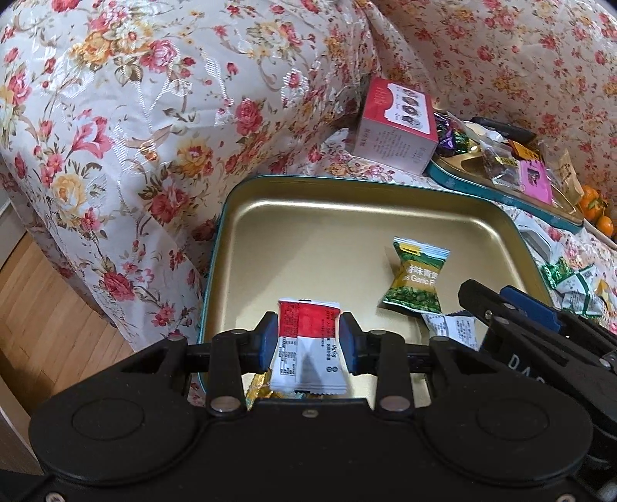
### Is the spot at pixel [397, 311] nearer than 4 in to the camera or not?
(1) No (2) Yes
1

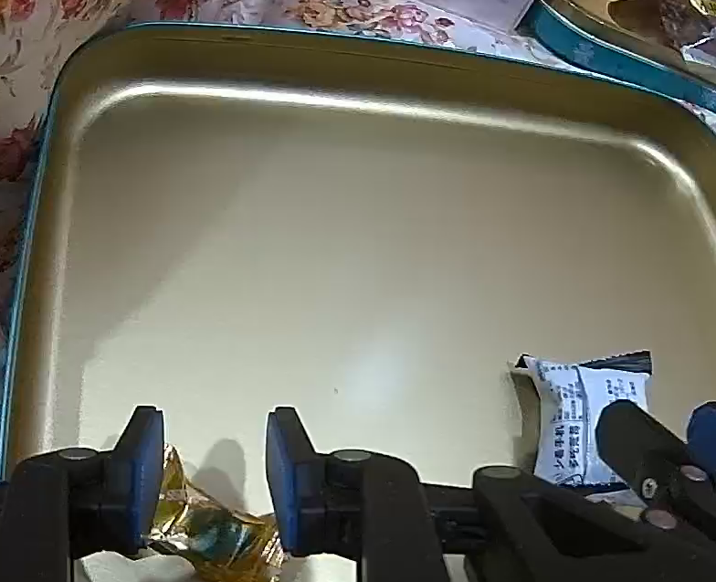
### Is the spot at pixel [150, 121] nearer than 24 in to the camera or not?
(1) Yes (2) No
1

